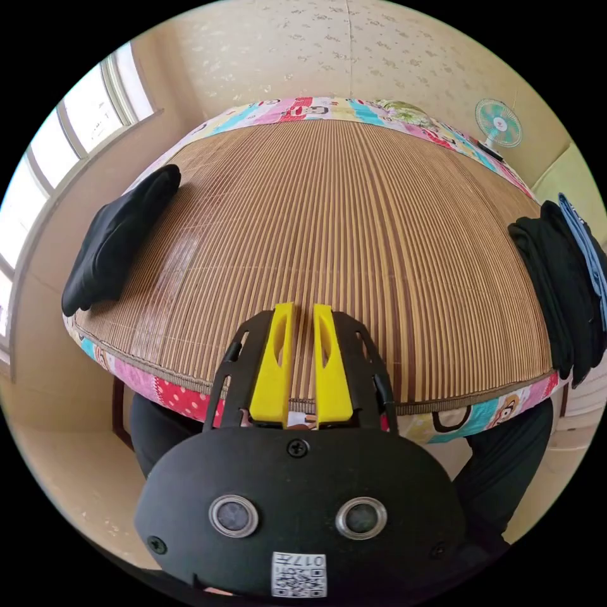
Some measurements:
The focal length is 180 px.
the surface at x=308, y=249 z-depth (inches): 8.3
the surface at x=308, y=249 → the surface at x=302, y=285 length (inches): 2.0
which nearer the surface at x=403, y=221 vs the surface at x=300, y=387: surface at x=300, y=387
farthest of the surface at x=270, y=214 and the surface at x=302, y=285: surface at x=270, y=214
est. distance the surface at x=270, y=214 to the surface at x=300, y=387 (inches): 9.1
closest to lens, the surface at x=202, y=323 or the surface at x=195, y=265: surface at x=202, y=323
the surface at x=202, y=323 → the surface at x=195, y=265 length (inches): 3.7
